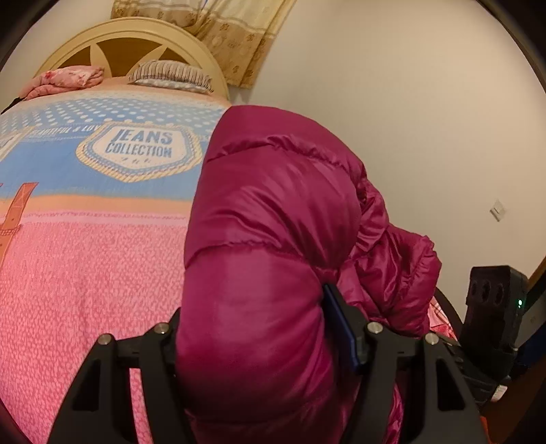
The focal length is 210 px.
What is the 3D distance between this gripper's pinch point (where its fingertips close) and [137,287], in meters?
0.175

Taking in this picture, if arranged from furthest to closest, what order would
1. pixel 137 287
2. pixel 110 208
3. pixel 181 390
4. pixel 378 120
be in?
pixel 378 120, pixel 110 208, pixel 137 287, pixel 181 390

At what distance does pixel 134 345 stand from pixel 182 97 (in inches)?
48.26

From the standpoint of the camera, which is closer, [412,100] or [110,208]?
[110,208]

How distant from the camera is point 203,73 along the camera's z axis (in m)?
1.153

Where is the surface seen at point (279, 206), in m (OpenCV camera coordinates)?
(0.006, -0.012, 0.089)

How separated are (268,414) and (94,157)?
522mm

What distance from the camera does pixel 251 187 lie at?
0.293 feet

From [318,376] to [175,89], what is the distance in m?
1.491

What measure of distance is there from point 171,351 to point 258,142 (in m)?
0.106

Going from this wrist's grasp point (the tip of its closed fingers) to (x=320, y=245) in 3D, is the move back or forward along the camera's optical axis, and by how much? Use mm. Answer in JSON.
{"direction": "back", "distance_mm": 28}

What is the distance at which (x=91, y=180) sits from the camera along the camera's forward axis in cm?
28.1

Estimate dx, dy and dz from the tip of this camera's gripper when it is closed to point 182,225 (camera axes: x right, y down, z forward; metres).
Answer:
(-0.133, -0.048, 0.182)

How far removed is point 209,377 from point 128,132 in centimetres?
63.2

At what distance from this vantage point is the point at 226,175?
9.6 cm

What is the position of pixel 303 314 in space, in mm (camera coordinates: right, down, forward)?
(15, 33, 81)

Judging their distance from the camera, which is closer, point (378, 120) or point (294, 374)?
point (294, 374)

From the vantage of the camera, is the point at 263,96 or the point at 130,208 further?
the point at 263,96

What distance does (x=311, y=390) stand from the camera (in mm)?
73

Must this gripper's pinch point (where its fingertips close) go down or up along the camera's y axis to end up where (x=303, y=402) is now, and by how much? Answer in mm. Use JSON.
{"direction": "down", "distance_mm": 40}

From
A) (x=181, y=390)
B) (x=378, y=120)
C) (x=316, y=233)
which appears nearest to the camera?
(x=181, y=390)

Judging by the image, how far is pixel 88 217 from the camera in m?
0.233

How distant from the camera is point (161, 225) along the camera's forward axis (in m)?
0.293

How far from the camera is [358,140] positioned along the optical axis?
1.253 meters

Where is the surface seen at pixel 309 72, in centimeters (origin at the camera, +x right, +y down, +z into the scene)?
(38.3, -147.0, 147.3)

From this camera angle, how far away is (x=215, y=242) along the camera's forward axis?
3.20 inches
